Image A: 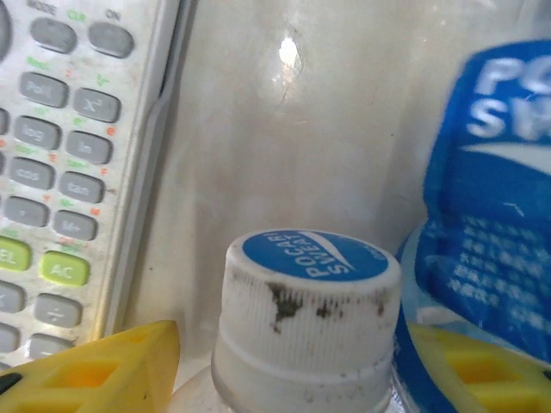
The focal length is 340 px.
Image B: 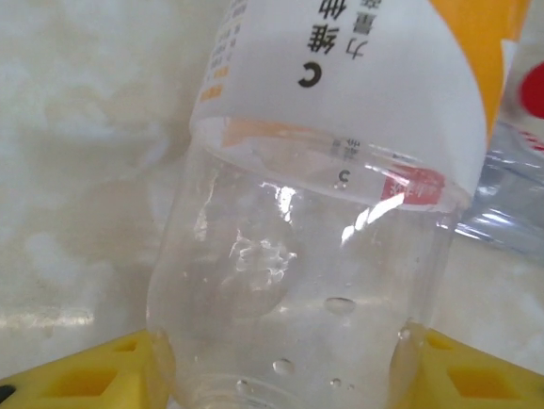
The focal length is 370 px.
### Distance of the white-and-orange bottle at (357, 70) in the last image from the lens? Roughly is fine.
The z-distance from the camera to the white-and-orange bottle at (357, 70) in the last image is 0.06 meters.

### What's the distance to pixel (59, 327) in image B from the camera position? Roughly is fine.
The scene depth at pixel (59, 327) in image B is 0.15 meters.

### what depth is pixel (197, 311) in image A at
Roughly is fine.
The depth of pixel (197, 311) in image A is 0.10 meters.

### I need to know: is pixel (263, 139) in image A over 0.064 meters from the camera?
Yep.

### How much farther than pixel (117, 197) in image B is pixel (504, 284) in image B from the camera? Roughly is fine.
Behind pixel (117, 197) in image B, at a greater camera distance, sits pixel (504, 284) in image B, by 0.06 meters.

